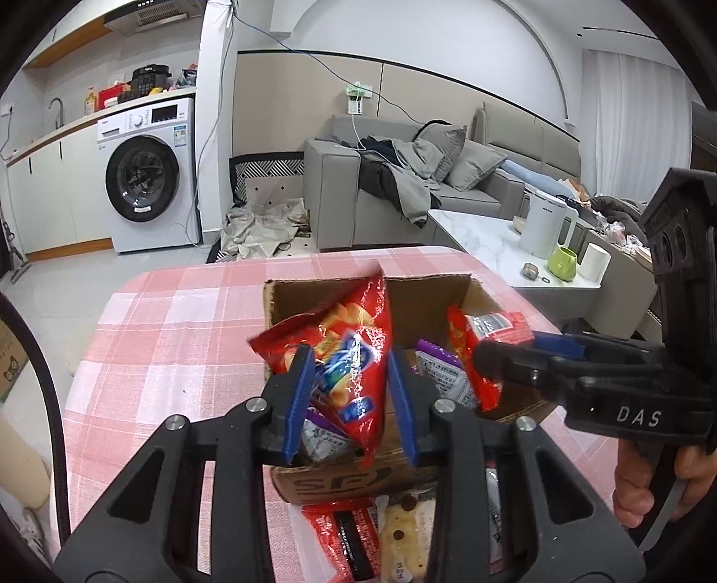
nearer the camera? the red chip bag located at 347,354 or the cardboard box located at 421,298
Looking at the red chip bag located at 347,354 and the cardboard box located at 421,298, the camera sits closer to the red chip bag.

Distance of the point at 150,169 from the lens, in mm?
The camera sees the point at 150,169 at a depth of 1483 mm.

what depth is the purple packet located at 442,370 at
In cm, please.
In this image, the depth of the purple packet located at 442,370 is roughly 24.2 cm.

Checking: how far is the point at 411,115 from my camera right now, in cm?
The point at 411,115 sits 233.7 cm from the camera.

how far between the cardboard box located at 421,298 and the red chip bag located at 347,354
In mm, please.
A string stretched from the cardboard box located at 421,298 to the red chip bag located at 347,354 would measure 210 mm.

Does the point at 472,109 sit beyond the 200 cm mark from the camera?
yes

